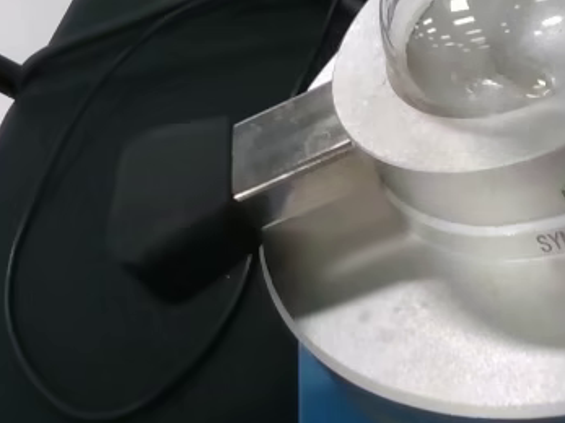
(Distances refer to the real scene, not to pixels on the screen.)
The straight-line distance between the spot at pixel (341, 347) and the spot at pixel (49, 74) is 37.4 cm.
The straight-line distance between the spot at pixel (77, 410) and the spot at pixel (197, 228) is 17.0 cm.
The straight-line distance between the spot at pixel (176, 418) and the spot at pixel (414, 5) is 19.1 cm.
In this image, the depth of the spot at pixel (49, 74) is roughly 53.7 cm.
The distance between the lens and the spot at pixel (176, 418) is 33.4 cm.
